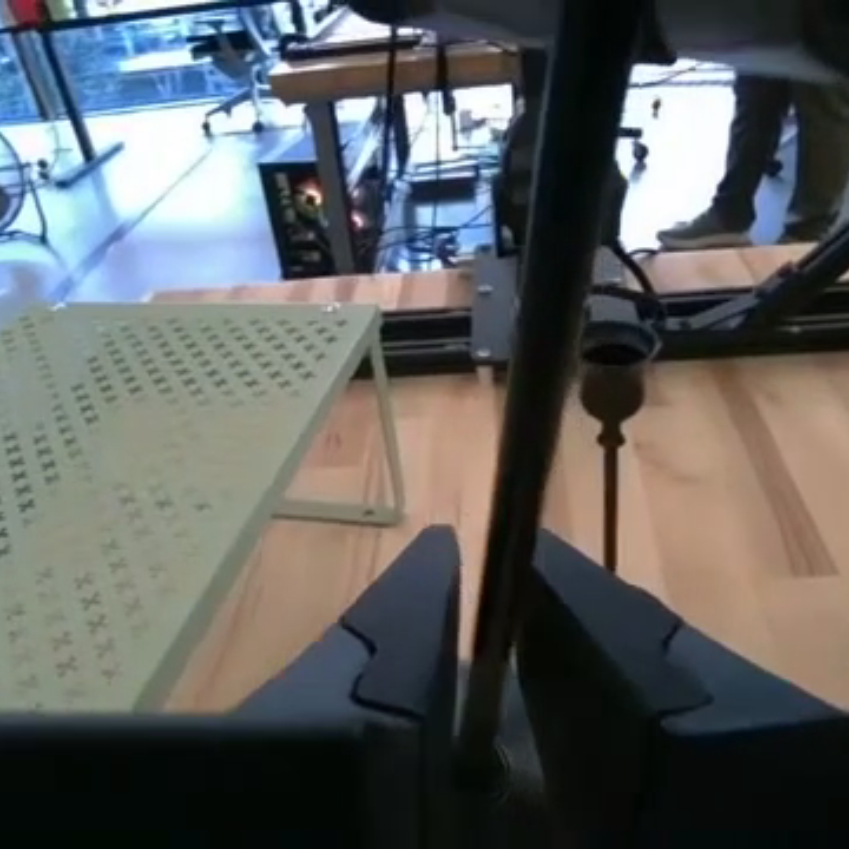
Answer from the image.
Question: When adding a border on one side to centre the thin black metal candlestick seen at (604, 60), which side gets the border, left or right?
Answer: right

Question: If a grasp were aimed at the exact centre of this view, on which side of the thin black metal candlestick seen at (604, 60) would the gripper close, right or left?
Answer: left

